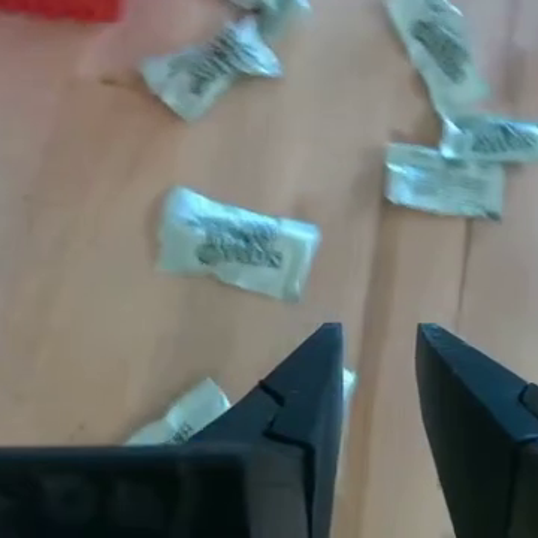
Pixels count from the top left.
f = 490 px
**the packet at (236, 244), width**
approx. 3.0 centimeters

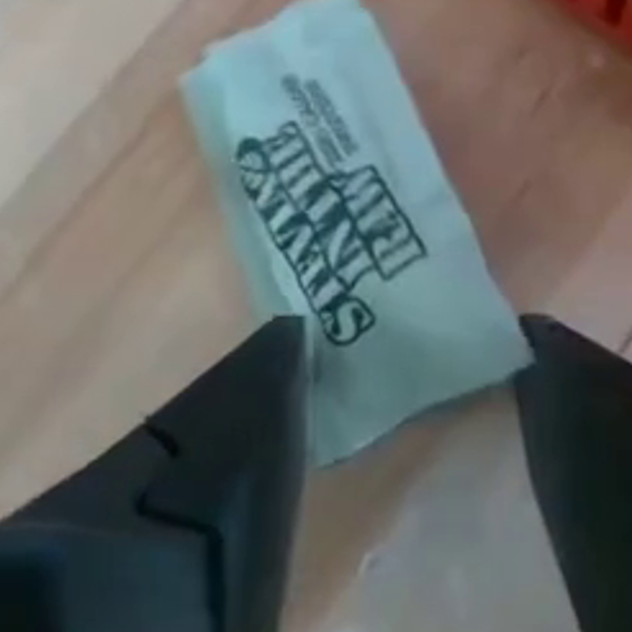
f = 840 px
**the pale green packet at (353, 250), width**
approx. 3.1 centimeters

